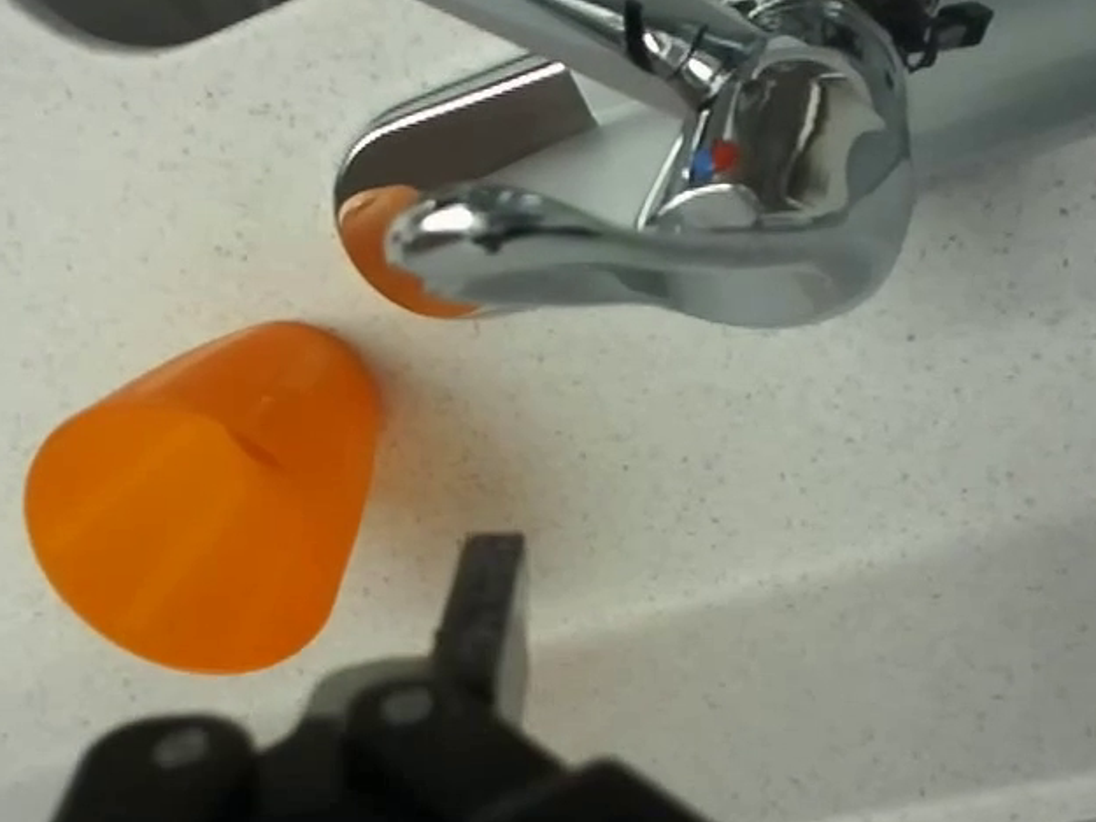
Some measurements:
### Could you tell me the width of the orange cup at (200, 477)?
Approximately 9.0 cm.

